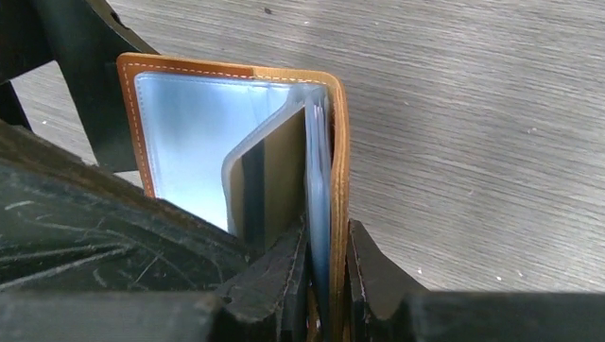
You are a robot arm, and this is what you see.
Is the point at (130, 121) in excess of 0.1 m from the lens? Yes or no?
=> yes
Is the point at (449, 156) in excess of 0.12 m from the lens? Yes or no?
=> yes
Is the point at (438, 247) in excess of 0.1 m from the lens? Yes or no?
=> yes
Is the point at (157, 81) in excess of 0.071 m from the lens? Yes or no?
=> yes
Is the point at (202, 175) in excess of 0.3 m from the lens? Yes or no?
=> no
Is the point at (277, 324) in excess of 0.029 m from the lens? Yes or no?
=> yes
